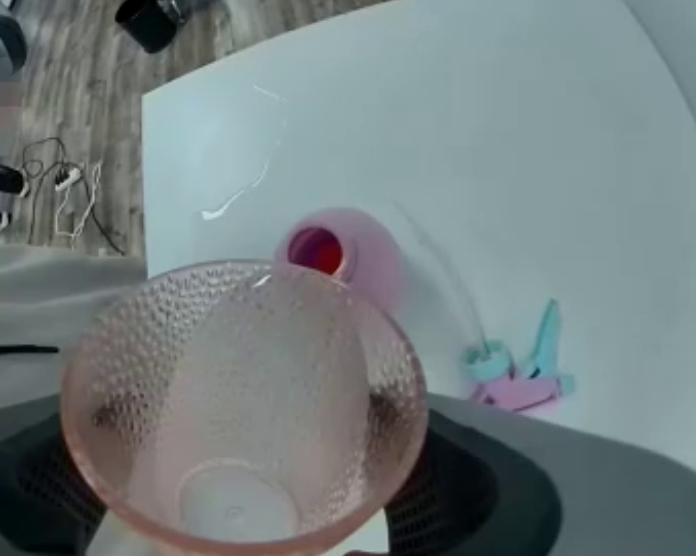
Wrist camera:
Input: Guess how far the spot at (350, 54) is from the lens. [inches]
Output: Maybe 11.0 inches.
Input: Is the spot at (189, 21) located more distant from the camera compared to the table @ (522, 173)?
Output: Yes.
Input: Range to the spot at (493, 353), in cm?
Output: Roughly 24.9 centimetres.
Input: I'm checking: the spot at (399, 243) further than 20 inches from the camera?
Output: No.
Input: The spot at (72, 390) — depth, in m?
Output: The camera is 0.050 metres from the spot at (72, 390).
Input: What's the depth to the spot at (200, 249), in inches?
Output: About 11.1 inches from the camera.
